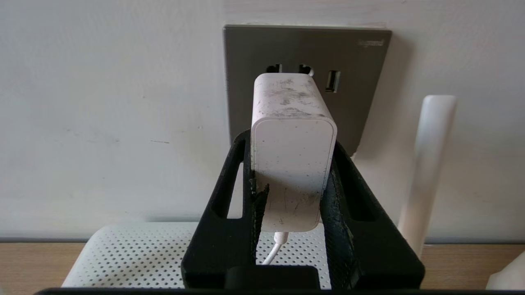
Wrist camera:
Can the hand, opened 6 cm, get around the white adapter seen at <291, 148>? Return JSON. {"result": true}
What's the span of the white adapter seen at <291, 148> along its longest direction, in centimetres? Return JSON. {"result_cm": 7}
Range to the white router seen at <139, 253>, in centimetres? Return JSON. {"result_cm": 20}
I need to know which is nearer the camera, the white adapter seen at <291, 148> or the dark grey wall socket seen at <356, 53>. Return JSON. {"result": "white adapter"}
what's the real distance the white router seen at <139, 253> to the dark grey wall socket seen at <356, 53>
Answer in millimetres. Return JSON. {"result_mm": 200}
